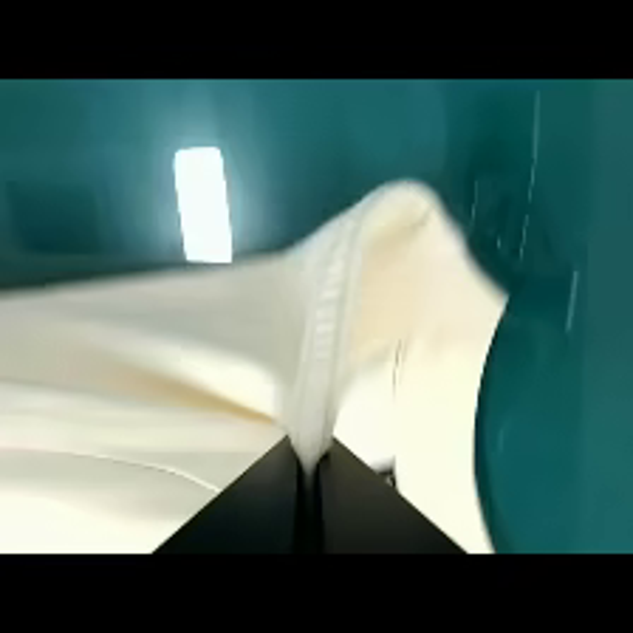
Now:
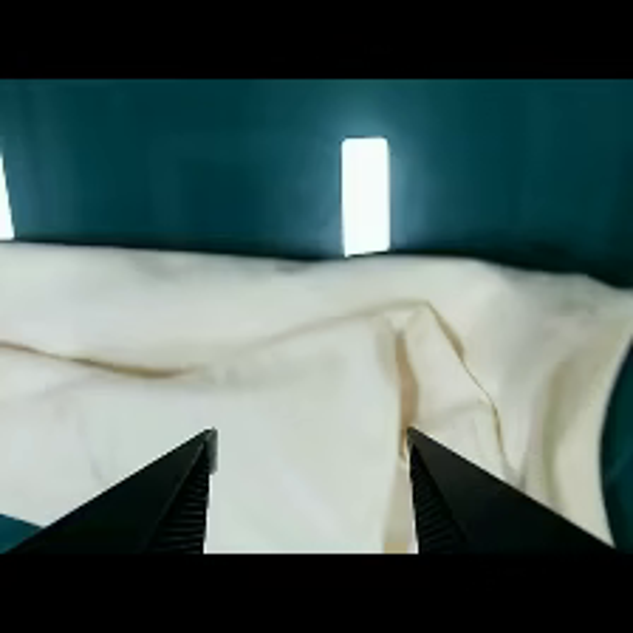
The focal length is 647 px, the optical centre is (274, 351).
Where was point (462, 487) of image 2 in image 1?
on the gripper
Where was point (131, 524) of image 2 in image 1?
on the gripper
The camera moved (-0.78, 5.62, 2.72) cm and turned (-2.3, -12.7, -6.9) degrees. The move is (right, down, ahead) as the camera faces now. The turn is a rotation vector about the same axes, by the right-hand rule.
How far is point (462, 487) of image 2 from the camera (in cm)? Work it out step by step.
Same point in image 1: it moves with the camera, so can't triangulate
Estimated depth ≈ 12.7 cm
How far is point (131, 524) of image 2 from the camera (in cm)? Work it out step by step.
Same point in image 1: it moves with the camera, so can't triangulate
Estimated depth ≈ 11.5 cm
